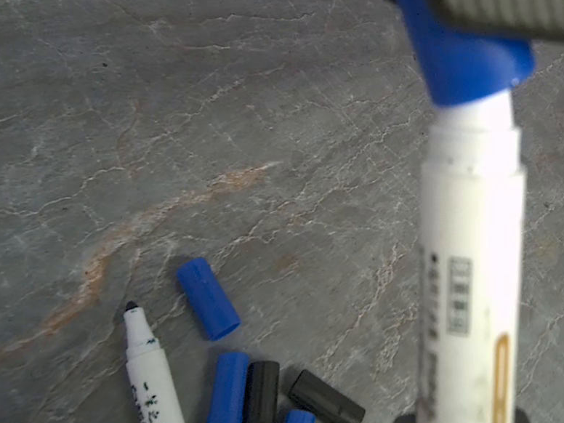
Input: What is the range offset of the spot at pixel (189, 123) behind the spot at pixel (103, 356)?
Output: 2.1 inches
